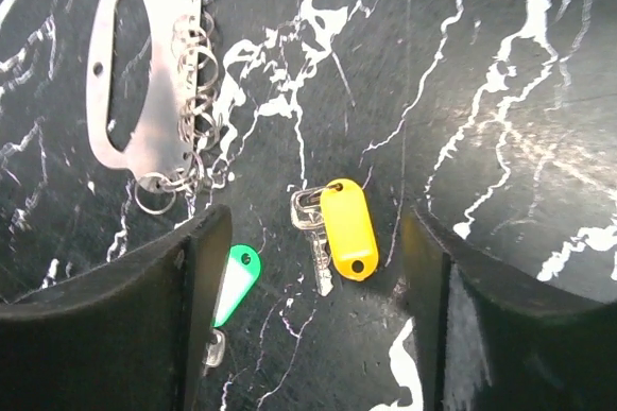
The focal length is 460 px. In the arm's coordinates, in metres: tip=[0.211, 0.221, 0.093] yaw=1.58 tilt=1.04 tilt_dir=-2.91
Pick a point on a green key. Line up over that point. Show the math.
Green key: at (245, 264)
Where the gripper would land: (376, 216)
Offset right in the picture ≈ -0.070 m
Offset up in the picture ≈ -0.024 m
Picture right, in the arm's axes = (cos(yaw), sin(yaw)) = (cos(1.58), sin(1.58)) = (-0.009, 1.000)
Picture up, in the arm's axes = (-sin(yaw), cos(yaw)) = (-1.000, -0.009)
Move = offset right · picture right + offset up · picture up = -0.070 · (-0.009, 1.000) + (-0.024) · (-1.000, -0.009) = (0.025, -0.070) m
New position = tip + move = (0.211, 0.221) + (0.025, -0.070) = (0.236, 0.151) m
Distance to move = √(0.025² + (-0.070)²) = 0.074 m
Lined up before the move (within 0.02 m)? 0.074 ≥ 0.02, so no
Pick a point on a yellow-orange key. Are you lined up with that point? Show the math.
Yellow-orange key: at (342, 201)
Where the gripper would land: (376, 216)
Offset right in the picture ≈ -0.014 m
Offset up in the picture ≈ 0.007 m
Picture right, in the arm's axes = (cos(yaw), sin(yaw)) = (cos(1.58), sin(1.58)) = (-0.009, 1.000)
Picture up, in the arm's axes = (-sin(yaw), cos(yaw)) = (-1.000, -0.009)
Move = offset right · picture right + offset up · picture up = -0.014 · (-0.009, 1.000) + 0.007 · (-1.000, -0.009) = (-0.007, -0.014) m
New position = tip + move = (0.211, 0.221) + (-0.007, -0.014) = (0.204, 0.207) m
Distance to move = √((-0.007)² + (-0.014)²) = 0.016 m
Lined up (within 0.02 m)? 0.016 < 0.02, so yes
